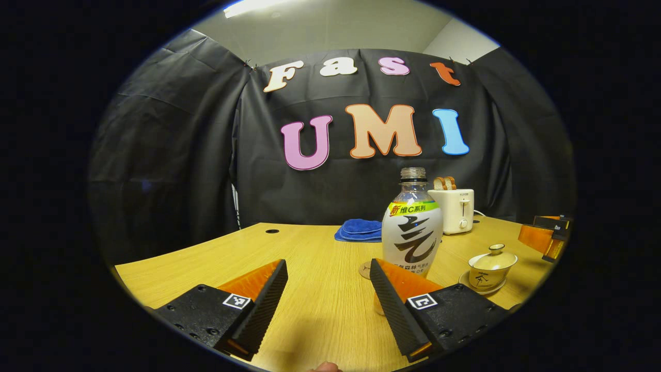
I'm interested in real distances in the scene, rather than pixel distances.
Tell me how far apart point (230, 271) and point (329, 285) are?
206 mm

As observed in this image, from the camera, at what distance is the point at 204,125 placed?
63.5cm

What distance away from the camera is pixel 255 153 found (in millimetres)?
779

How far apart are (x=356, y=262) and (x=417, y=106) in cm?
86.8

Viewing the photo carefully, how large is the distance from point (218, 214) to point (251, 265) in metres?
0.539

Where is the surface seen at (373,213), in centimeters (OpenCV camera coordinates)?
(20.3, 12.8, 72.5)

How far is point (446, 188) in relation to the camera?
48.2cm

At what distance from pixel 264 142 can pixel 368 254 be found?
784 mm

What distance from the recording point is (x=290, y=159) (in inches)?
31.74

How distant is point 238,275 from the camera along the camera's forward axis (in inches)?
9.65

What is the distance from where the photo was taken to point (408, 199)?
143mm

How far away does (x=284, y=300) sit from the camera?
0.612ft

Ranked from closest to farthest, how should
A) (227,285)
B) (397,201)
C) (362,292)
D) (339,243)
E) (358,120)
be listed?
(227,285), (397,201), (362,292), (339,243), (358,120)

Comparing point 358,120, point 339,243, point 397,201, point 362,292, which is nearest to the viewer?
point 397,201

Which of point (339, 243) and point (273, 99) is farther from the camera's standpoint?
point (273, 99)

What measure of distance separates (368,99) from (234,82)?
0.876 m

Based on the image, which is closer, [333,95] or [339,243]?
[339,243]

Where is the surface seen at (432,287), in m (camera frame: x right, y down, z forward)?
(0.070, 0.077, 0.076)

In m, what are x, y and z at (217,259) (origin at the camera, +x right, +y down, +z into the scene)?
(-0.273, 0.196, 0.301)

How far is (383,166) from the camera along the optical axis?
71.7cm

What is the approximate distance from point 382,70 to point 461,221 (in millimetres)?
985

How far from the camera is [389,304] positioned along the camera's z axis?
0.076m

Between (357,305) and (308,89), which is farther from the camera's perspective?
(308,89)
